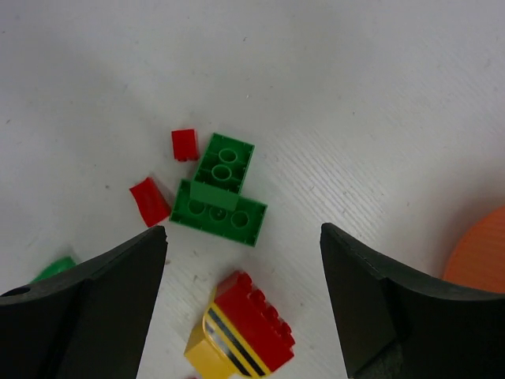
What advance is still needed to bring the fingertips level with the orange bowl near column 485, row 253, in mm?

Close to 14 mm.

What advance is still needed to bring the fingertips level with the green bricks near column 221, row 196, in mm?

Close to 45 mm.

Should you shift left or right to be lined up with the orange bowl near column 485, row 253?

That's right.

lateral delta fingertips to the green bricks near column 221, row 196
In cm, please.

Looks like 1.5 cm to the left.

